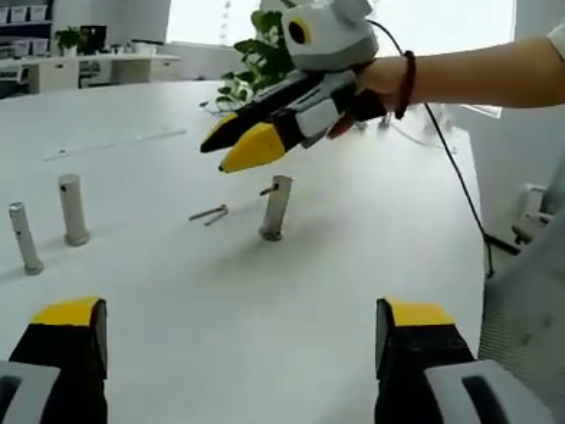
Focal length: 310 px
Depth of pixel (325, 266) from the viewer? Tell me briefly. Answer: Pixel (325, 266) appears at a camera distance of 11.7 inches.
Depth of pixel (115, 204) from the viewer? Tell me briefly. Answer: Pixel (115, 204) appears at a camera distance of 12.1 inches.
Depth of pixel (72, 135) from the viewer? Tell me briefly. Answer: Pixel (72, 135) appears at a camera distance of 17.7 inches.
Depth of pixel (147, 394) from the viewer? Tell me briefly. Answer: Pixel (147, 394) appears at a camera distance of 5.7 inches.
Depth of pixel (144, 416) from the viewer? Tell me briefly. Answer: Pixel (144, 416) appears at a camera distance of 5.2 inches.
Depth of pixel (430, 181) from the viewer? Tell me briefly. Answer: Pixel (430, 181) appears at a camera distance of 23.5 inches.
